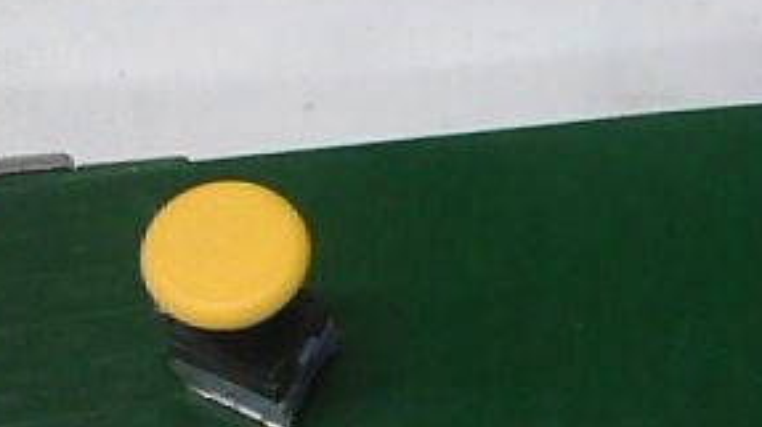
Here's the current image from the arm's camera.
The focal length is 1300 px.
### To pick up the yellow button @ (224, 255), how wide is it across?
Approximately 3.7 cm

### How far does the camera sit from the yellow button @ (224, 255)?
Approximately 29.5 cm

